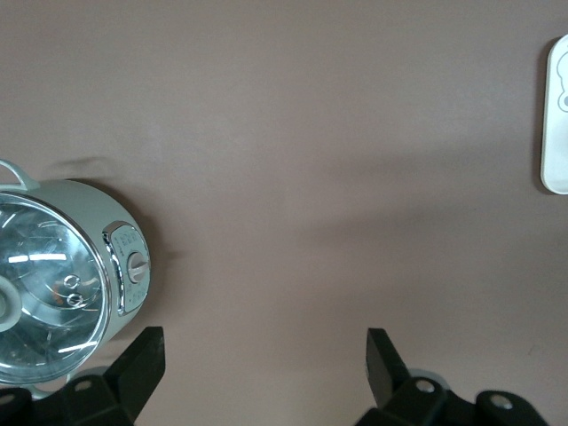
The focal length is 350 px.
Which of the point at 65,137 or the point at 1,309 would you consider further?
the point at 65,137

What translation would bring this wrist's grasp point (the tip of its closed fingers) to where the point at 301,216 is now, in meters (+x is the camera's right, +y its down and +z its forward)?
(0.032, -0.062, 0.358)

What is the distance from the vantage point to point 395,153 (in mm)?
503

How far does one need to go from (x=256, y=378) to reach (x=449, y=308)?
33.5cm

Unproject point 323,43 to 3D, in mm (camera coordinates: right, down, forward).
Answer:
(51, -242, 479)

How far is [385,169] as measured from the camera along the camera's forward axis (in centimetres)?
50.8

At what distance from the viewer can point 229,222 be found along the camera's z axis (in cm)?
52.5

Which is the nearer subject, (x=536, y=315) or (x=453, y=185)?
(x=453, y=185)

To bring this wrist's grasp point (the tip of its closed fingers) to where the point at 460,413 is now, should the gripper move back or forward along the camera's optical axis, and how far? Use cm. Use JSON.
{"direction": "back", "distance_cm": 6.5}

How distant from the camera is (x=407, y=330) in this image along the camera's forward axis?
1.808ft

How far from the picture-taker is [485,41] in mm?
475

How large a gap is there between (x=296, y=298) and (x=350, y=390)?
0.611 feet

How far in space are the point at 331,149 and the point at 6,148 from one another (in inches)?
19.04

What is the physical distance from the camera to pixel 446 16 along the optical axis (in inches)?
18.53

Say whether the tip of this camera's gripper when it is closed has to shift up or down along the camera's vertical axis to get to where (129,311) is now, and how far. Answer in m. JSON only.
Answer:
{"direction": "down", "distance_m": 0.063}

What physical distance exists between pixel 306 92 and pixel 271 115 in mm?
60

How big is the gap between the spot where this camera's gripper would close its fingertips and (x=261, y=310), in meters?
0.40

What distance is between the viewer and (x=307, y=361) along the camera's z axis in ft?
1.85

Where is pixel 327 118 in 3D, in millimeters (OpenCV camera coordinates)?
(59, -142, 496)

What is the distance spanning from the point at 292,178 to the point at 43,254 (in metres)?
0.37

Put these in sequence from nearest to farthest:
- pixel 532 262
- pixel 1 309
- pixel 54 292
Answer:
pixel 1 309 → pixel 54 292 → pixel 532 262

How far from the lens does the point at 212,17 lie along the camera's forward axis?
47.5 cm

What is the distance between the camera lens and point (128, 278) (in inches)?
16.96

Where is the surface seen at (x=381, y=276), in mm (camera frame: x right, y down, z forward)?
(147, 93, 536)

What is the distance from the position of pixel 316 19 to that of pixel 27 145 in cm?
46.0

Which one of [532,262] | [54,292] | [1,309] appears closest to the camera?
[1,309]

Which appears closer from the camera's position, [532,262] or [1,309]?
[1,309]
